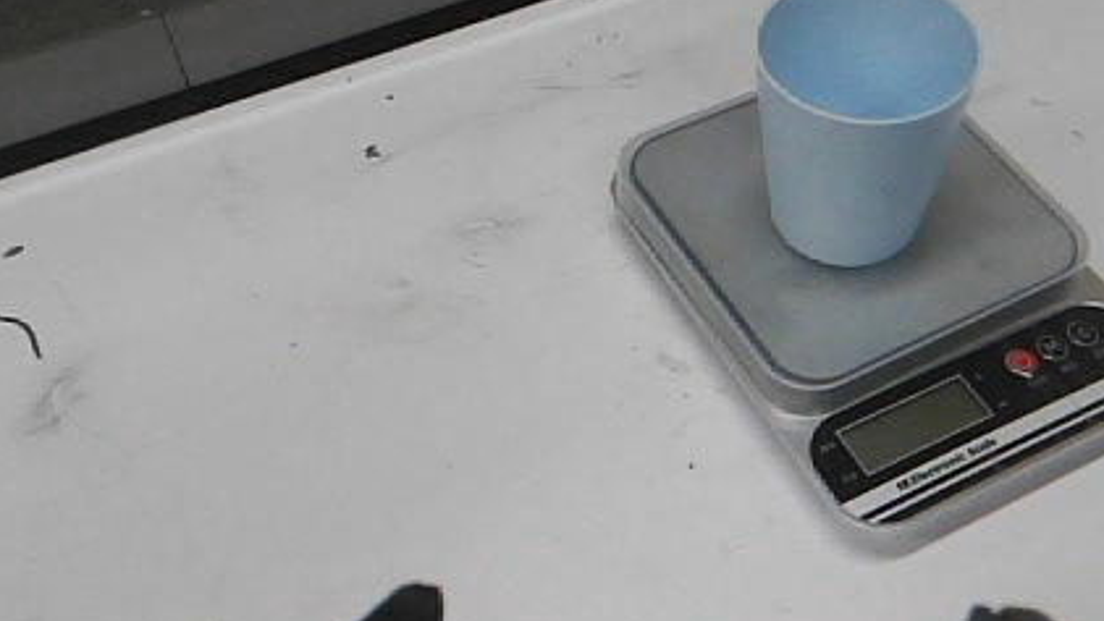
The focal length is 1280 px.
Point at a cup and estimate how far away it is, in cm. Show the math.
Pixel: (866, 56)
Opposite edges: (761, 120), (961, 120)
Size in pixels = 961 - 761 = 200 px
Real size ≈ 6.6 cm
Distance = focal length · real size / size in pixels = 1280 · 6.6 / 200 = 42.2 cm
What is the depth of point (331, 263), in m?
0.525
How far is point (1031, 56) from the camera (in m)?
0.614
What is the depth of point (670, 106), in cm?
58.8
